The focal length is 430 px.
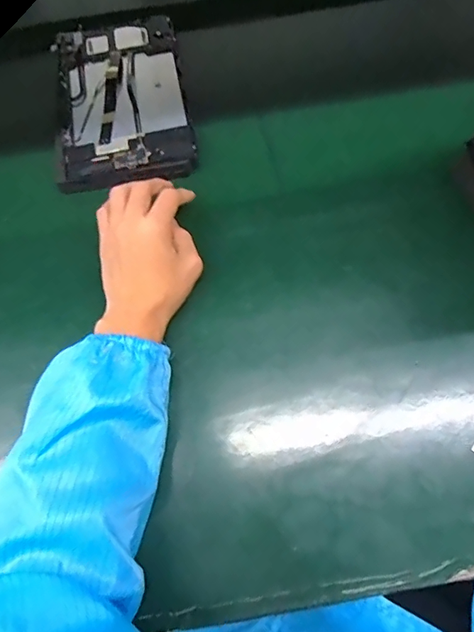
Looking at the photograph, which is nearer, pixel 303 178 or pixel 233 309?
pixel 233 309

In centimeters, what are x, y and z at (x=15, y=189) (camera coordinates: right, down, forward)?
(-24.2, -13.7, 47.4)

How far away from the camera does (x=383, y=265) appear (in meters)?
0.445

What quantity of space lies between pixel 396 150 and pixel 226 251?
22.4 centimetres

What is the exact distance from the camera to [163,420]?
376 mm

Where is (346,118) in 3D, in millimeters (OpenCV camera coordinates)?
(124, -224, 493)

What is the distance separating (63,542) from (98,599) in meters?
0.044

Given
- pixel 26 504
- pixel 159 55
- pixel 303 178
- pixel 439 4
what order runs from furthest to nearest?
pixel 439 4 > pixel 159 55 > pixel 303 178 > pixel 26 504

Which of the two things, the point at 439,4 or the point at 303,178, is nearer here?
the point at 303,178

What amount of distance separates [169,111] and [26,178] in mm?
178

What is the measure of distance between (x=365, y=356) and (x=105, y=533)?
0.895ft

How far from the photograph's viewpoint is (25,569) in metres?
0.285

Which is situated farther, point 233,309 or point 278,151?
point 278,151

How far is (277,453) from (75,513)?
172mm

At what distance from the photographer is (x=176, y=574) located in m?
0.359

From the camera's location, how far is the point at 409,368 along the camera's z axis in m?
0.417

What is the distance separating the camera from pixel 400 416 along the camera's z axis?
0.399 metres

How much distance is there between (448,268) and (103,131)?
1.343 ft

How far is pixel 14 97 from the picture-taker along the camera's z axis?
65.4cm

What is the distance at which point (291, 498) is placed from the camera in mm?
373

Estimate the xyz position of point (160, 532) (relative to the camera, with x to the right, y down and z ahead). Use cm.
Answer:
(-6.5, 18.4, 37.0)

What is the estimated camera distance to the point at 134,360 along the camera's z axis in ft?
1.198

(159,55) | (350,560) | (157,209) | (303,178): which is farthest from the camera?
(159,55)
